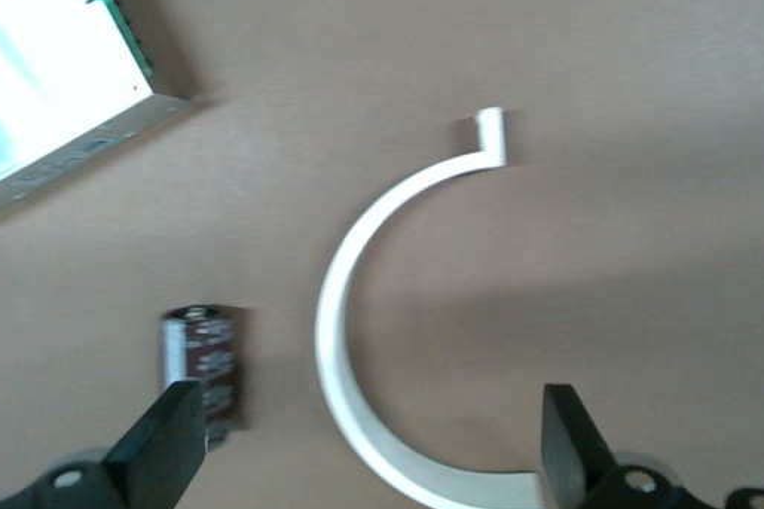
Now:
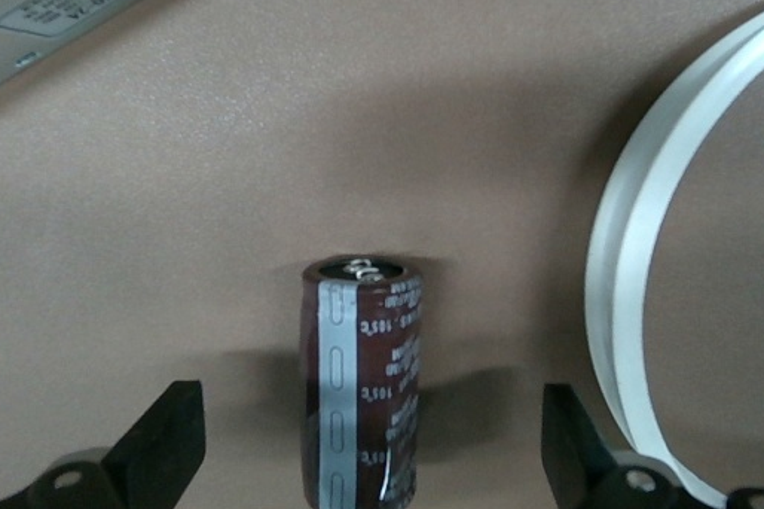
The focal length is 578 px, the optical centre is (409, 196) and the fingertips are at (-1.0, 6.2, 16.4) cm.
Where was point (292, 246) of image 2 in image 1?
[167, 299]
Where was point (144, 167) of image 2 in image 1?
[84, 253]
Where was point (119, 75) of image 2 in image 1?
[73, 202]
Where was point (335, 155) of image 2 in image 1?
[191, 249]
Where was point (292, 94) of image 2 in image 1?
[167, 214]
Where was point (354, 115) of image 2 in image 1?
[201, 226]
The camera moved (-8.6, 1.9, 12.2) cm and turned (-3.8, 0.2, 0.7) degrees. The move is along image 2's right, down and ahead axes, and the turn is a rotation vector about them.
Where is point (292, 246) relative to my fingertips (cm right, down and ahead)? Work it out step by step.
Match in image 1: (167, 299)
Lens distortion: small
Corrected for the turn = (167, 299) rotated by (3.8, -0.2, -0.7) degrees = (168, 263)
Shift in x = 168 - 292 = -124 px
Pixels from centre = 168 - 409 = -241 px
Depth = (focal length · move right - pixels from centre · move ahead) / shift = (578 · (-8.6) - (-241) · 12.2) / (-124) = (-4970.8 - (-2940.2)) / (-124) = -2030.6 / (-124) = 16.4 cm
Right of the camera = (x - centre x) · depth / focal length = (292 - 409) · 16.4 / 578 = -3.3 cm
Down from the camera = (y - centre y) · depth / focal length = (246 - 196) · 16.4 / 578 = 1.4 cm
Offset = (right, down, depth) - fingertips = (-3.3, 1.4, 16.4) - (-1.0, 6.2, 16.4) = (-2.3, -4.8, 0.0) cm
If I closed now, would that point be between the fingertips? no
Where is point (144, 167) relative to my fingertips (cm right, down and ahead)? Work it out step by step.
Match in image 1: (84, 253)
Lens distortion: small
Corrected for the turn = (84, 253) rotated by (3.8, -0.2, -0.7) degrees = (83, 219)
Shift in x = 83 - 144 = -61 px
Pixels from centre = 83 - 409 = -326 px
Depth = (focal length · move right - pixels from centre · move ahead) / shift = (578 · (-8.6) - (-326) · 12.2) / (-61) = (-4970.8 - (-3977.2)) / (-61) = -993.6 / (-61) = 16.3 cm
Right of the camera = (x - centre x) · depth / focal length = (144 - 409) · 16.3 / 578 = -7.5 cm
Down from the camera = (y - centre y) · depth / focal length = (167 - 196) · 16.3 / 578 = -0.8 cm
Offset = (right, down, depth) - fingertips = (-7.5, -0.8, 16.3) - (-1.0, 6.2, 16.4) = (-6.5, -7.0, -0.1) cm
If I closed now, would that point be between the fingertips? no
